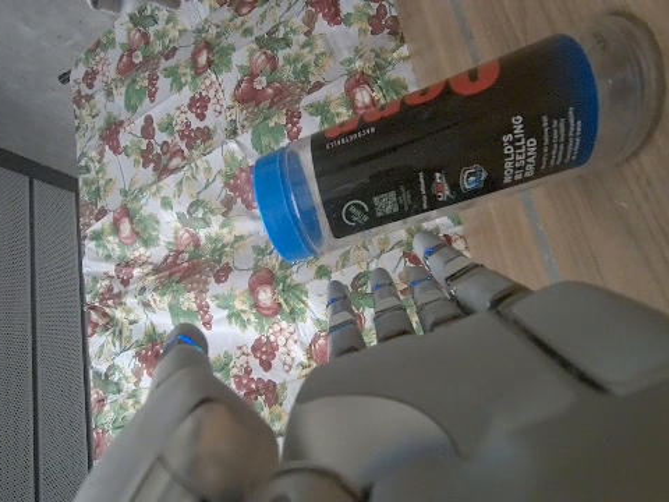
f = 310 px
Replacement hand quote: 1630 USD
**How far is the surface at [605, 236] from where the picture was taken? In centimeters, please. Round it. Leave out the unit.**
19

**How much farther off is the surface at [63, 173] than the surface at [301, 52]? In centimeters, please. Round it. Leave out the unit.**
67

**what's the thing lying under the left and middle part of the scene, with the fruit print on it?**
It's a white cloth or sheet printed with red fruit and green leaves.

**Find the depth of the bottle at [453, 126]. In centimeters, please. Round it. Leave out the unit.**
15

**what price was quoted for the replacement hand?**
1630 USD

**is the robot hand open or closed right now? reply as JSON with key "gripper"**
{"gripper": "open"}

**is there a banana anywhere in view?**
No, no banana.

